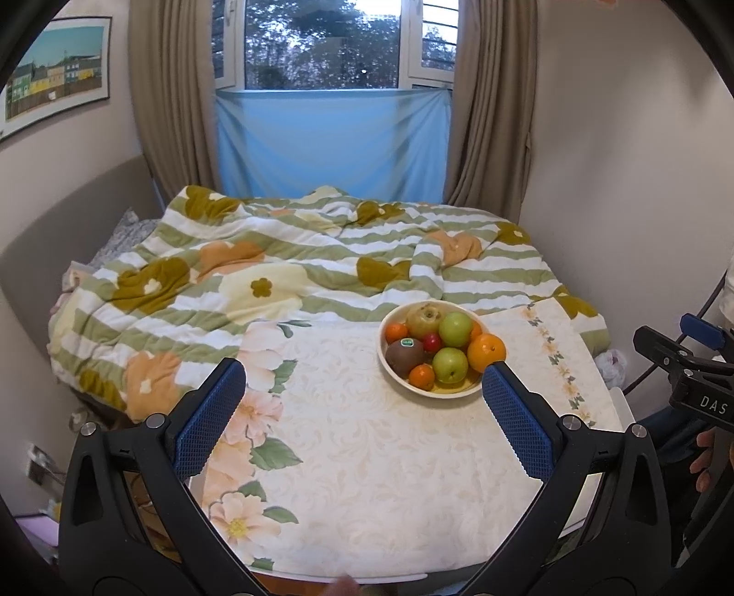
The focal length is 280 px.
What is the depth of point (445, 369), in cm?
37.4
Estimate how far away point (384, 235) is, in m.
1.13
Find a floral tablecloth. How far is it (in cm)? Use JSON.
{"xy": [367, 482], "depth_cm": 28.2}
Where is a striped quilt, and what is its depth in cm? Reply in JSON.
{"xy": [275, 275], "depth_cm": 83.8}
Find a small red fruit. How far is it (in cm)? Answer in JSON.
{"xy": [431, 342], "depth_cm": 40.4}
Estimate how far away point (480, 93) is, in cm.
109.3
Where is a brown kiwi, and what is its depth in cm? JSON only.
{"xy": [404, 355], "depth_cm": 39.5}
